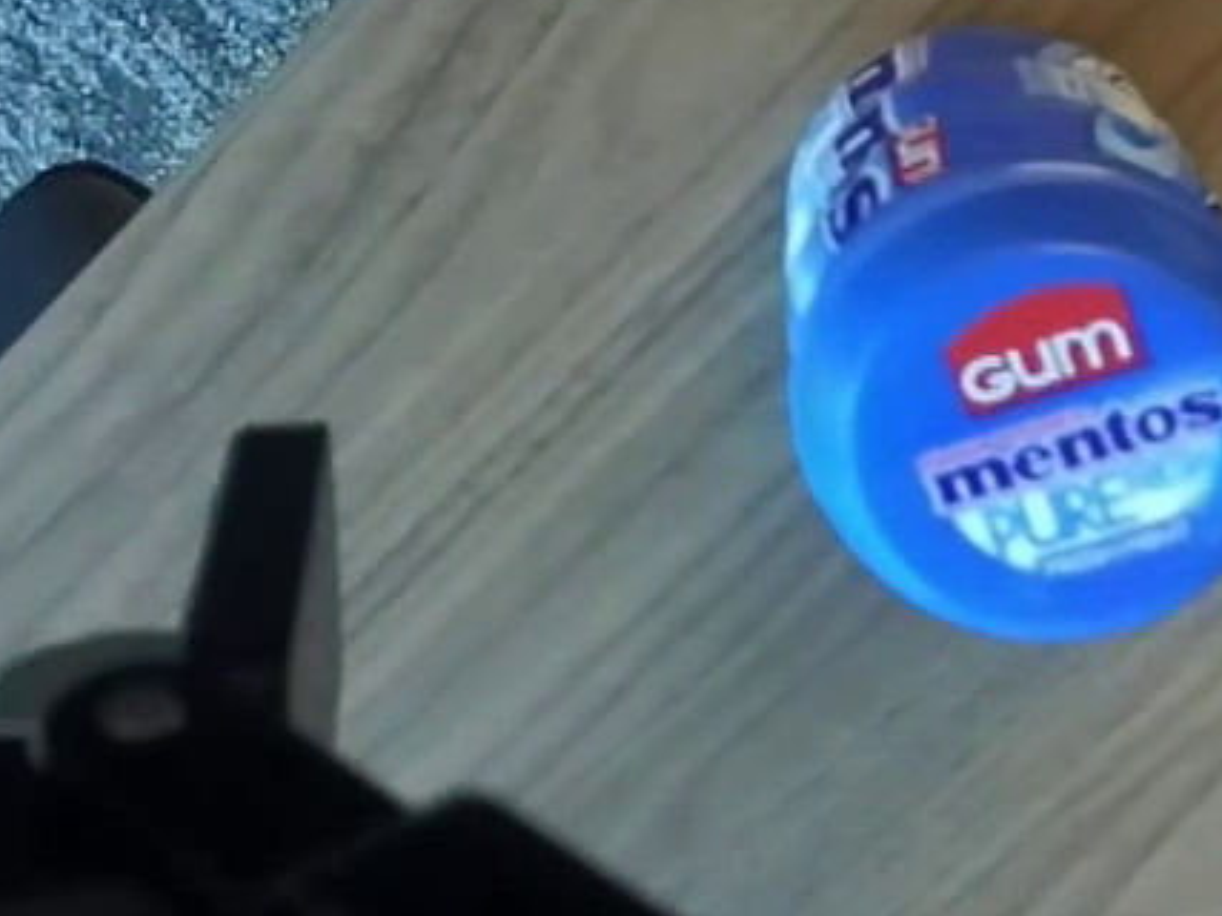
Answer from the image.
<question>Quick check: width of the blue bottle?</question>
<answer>5 cm</answer>
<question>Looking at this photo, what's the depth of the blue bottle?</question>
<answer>22 cm</answer>
